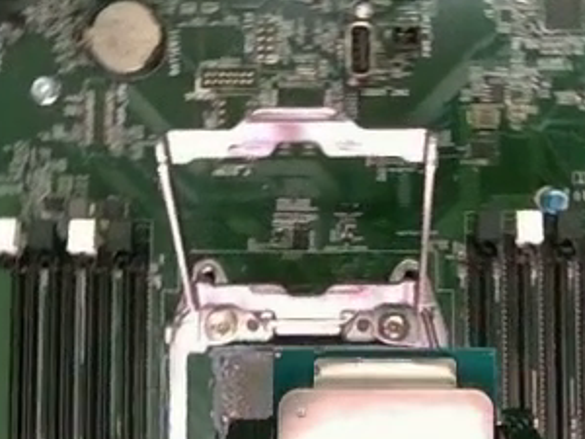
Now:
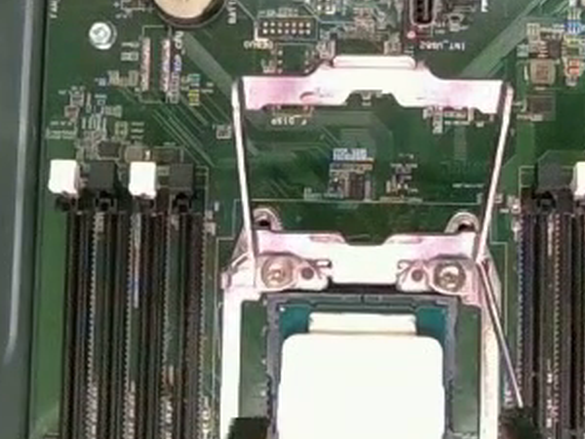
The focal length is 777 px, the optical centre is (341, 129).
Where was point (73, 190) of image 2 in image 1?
[13, 248]
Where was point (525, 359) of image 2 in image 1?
hidden
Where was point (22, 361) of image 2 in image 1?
out of view
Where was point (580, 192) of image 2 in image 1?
[521, 240]
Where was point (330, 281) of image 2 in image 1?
[274, 333]
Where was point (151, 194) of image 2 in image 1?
[90, 251]
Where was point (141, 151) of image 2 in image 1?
[85, 205]
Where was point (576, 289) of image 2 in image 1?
[523, 336]
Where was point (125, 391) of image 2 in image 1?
out of view
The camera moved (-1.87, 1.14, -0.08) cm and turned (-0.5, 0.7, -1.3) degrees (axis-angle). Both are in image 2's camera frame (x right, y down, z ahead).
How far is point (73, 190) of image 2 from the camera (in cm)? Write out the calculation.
Match in image 1: (13, 248)
Lens distortion: small
Corrected for the turn = (13, 248) rotated by (0.5, -0.7, 1.3) degrees = (0, 234)
Disparity in x = 0 - 73 = -73 px
Pixels from centre = 0 - 341 = -341 px
Depth = (focal length * move right - pixels from centre * move ahead) / disparity = (777 * (-1.87) - (-341) * (-0.08)) / (-73) = (-1452.99 - 27.28) / (-73) = -1480.27 / (-73) = 20.3 cm
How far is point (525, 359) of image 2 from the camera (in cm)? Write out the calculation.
Match in image 1: hidden, so can't triangulate
Depth ≈ 21.0 cm
